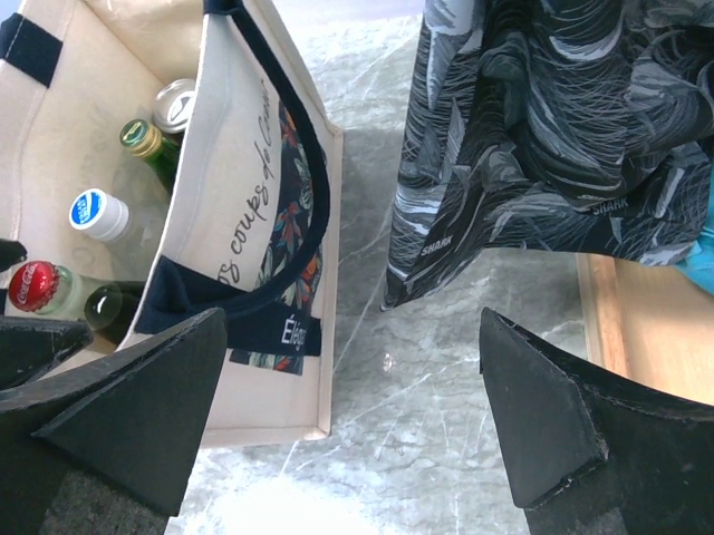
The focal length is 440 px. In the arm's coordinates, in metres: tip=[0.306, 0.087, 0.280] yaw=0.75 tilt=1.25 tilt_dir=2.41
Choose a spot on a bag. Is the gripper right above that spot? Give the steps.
Bag: at (249, 245)
Where the gripper would land: (441, 388)
Gap right in the image ~ -0.097 m
Gap up in the image ~ 0.076 m
Image right, in the arm's axes = (cos(yaw), sin(yaw)) = (cos(0.75), sin(0.75)) = (0.732, 0.682)
Image up, in the arm's axes = (-sin(yaw), cos(yaw)) = (-0.682, 0.732)
Move = gap right * image right + gap up * image up = -0.097 * (0.732, 0.682) + 0.076 * (-0.682, 0.732) = (-0.123, -0.011) m
Target = tip + move = (0.306, 0.087) + (-0.123, -0.011) = (0.183, 0.076) m
Length of the move = sqrt((-0.123)**2 + (-0.011)**2) = 0.123 m
Lined up (within 0.02 m)? 0.123 >= 0.02, so no
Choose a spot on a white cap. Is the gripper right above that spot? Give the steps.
White cap: at (97, 214)
Where the gripper would land: (441, 388)
Gap right in the image ~ -0.192 m
Gap up in the image ~ 0.095 m
Image right, in the arm's axes = (cos(yaw), sin(yaw)) = (cos(0.75), sin(0.75)) = (0.732, 0.682)
Image up, in the arm's axes = (-sin(yaw), cos(yaw)) = (-0.682, 0.732)
Move = gap right * image right + gap up * image up = -0.192 * (0.732, 0.682) + 0.095 * (-0.682, 0.732) = (-0.205, -0.061) m
Target = tip + move = (0.306, 0.087) + (-0.205, -0.061) = (0.101, 0.026) m
Length of the move = sqrt((-0.205)**2 + (-0.061)**2) = 0.214 m
Lined up (within 0.02 m)? 0.214 >= 0.02, so no
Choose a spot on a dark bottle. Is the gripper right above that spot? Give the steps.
Dark bottle: at (140, 136)
Where the gripper would land: (441, 388)
Gap right in the image ~ -0.193 m
Gap up in the image ~ 0.171 m
Image right, in the arm's axes = (cos(yaw), sin(yaw)) = (cos(0.75), sin(0.75)) = (0.732, 0.682)
Image up, in the arm's axes = (-sin(yaw), cos(yaw)) = (-0.682, 0.732)
Move = gap right * image right + gap up * image up = -0.193 * (0.732, 0.682) + 0.171 * (-0.682, 0.732) = (-0.258, -0.006) m
Target = tip + move = (0.306, 0.087) + (-0.258, -0.006) = (0.048, 0.081) m
Length of the move = sqrt((-0.258)**2 + (-0.006)**2) = 0.258 m
Lined up (within 0.02 m)? 0.258 >= 0.02, so no
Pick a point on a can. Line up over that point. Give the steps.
Can: at (174, 100)
Where the gripper would land: (441, 388)
Gap right in the image ~ -0.203 m
Gap up in the image ~ 0.238 m
Image right, in the arm's axes = (cos(yaw), sin(yaw)) = (cos(0.75), sin(0.75)) = (0.732, 0.682)
Image up, in the arm's axes = (-sin(yaw), cos(yaw)) = (-0.682, 0.732)
Move = gap right * image right + gap up * image up = -0.203 * (0.732, 0.682) + 0.238 * (-0.682, 0.732) = (-0.311, 0.036) m
Target = tip + move = (0.306, 0.087) + (-0.311, 0.036) = (-0.005, 0.123) m
Length of the move = sqrt((-0.311)**2 + 0.036**2) = 0.313 m
Lined up before moving (within 0.02 m)? 0.313 >= 0.02, so no
